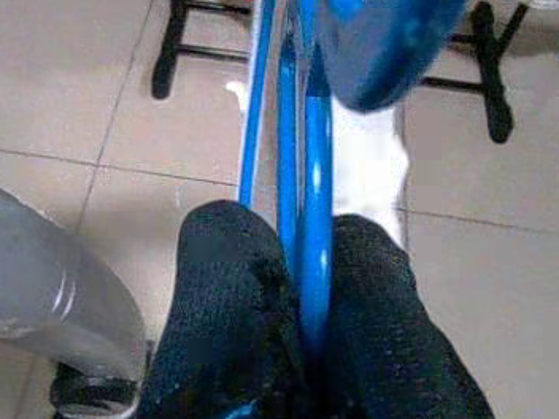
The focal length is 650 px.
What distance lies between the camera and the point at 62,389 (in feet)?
1.896

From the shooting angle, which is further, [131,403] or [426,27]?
[131,403]

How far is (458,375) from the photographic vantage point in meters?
0.068

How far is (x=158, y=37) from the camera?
4.106ft

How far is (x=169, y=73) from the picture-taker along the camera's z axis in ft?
3.854

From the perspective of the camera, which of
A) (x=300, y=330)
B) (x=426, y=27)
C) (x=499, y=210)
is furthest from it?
(x=499, y=210)

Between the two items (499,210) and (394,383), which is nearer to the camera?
(394,383)

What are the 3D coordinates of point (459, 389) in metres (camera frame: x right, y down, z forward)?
(0.018, 0.018, 0.066)

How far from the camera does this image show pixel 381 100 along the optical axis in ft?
0.185

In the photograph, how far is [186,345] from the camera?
0.221 ft

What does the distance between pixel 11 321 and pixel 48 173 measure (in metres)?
0.706

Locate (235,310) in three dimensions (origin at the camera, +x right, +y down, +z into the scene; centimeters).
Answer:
(-0.5, 1.1, 6.8)

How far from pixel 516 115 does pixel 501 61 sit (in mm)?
134

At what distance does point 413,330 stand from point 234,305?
0.019m

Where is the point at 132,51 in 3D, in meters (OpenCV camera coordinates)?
(-0.288, -0.310, 1.224)

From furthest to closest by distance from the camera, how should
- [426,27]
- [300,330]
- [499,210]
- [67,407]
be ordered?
[499,210], [67,407], [300,330], [426,27]

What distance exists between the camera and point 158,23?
4.183 feet

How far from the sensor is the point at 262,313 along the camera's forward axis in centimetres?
6.7

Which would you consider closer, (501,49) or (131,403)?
(131,403)

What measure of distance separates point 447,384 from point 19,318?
0.392 metres

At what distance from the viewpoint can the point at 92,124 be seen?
1.120m

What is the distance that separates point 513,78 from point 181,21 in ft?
2.107

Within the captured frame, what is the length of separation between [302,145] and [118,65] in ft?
3.920
